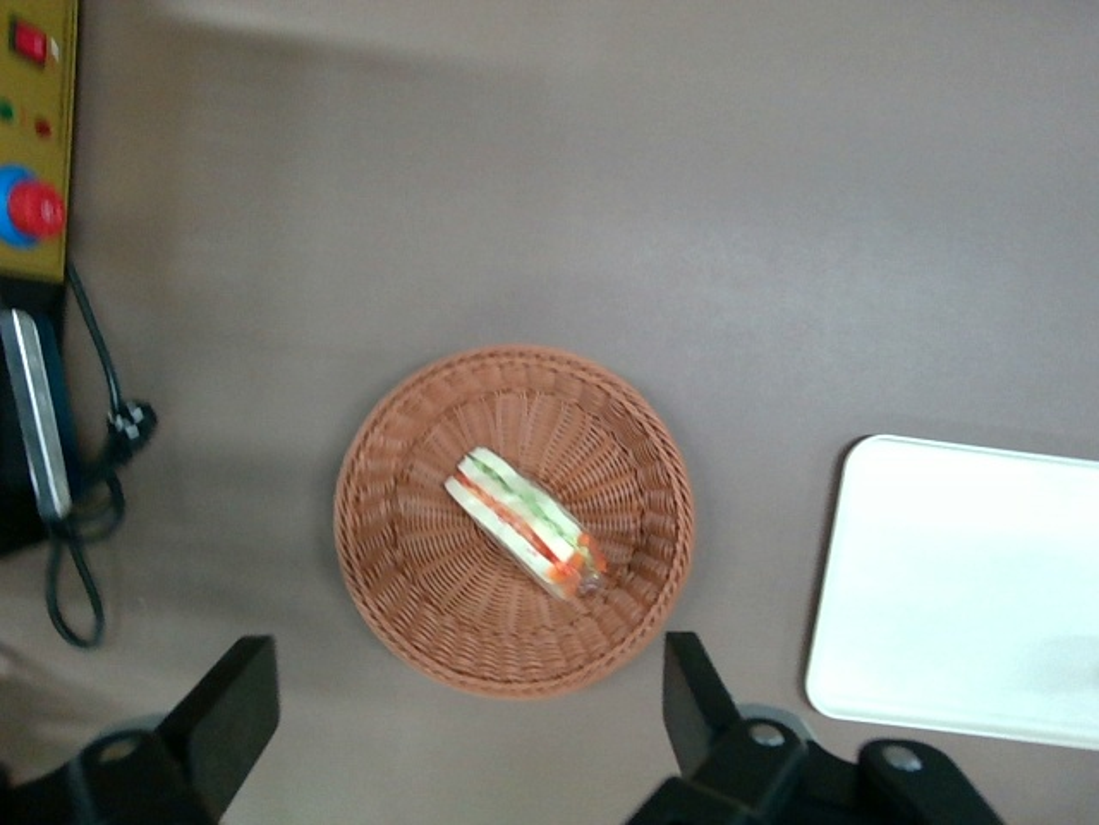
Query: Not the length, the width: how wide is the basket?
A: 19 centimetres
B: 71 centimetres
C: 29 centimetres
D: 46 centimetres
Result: C: 29 centimetres
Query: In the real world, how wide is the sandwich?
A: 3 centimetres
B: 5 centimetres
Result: B: 5 centimetres
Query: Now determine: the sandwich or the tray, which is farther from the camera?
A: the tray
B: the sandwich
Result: A: the tray
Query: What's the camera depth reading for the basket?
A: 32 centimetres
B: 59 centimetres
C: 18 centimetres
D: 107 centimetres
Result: B: 59 centimetres
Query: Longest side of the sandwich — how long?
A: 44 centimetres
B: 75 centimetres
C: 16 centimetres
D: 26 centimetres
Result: C: 16 centimetres
